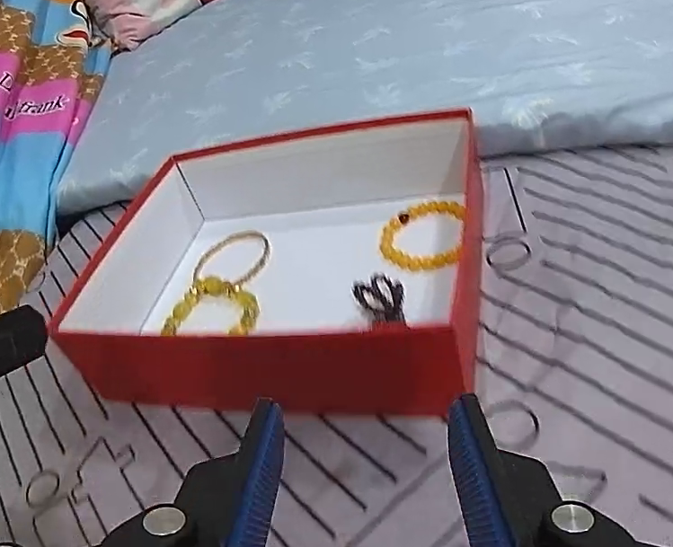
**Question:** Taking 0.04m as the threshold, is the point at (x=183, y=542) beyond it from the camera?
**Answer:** Yep

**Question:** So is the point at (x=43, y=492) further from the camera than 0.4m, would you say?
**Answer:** Nope

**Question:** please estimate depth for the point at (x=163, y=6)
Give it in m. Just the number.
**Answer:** 0.886

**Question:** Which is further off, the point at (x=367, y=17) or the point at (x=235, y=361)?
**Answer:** point at (x=367, y=17)

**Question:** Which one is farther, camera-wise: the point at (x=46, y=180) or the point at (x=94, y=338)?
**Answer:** point at (x=46, y=180)

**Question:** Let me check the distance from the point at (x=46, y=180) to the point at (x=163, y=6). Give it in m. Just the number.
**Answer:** 0.529

